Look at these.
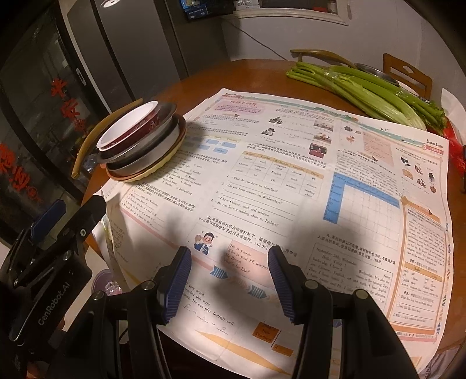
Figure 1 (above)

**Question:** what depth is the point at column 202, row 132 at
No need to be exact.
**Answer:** 287 mm.

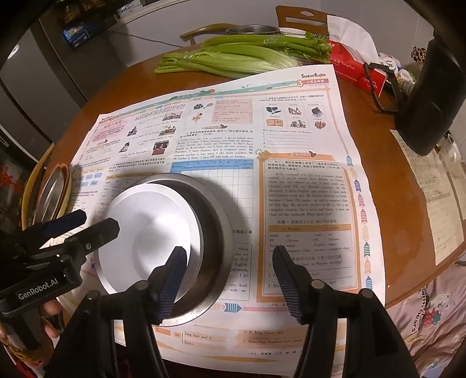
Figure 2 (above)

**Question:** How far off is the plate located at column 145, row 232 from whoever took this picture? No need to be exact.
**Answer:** 176 mm.

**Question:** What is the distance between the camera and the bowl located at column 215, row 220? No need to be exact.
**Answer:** 164 mm.

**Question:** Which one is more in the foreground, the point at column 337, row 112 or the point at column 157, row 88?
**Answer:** The point at column 337, row 112.

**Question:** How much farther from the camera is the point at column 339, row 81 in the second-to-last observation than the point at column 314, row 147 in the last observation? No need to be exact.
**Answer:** 65 mm.

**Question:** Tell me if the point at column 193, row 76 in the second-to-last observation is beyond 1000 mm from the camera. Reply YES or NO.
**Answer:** NO.

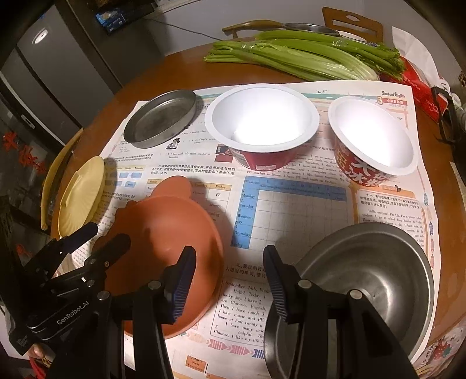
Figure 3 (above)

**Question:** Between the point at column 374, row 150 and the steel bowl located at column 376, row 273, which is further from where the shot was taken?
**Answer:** The point at column 374, row 150.

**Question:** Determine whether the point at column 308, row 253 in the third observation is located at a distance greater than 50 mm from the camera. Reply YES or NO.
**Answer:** YES.

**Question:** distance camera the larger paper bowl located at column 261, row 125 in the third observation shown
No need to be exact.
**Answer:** 193 mm.

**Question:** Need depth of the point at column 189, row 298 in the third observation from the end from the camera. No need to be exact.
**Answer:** 152 mm.

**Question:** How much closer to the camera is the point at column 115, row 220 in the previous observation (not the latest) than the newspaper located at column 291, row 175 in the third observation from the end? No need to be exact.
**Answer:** 63 mm.

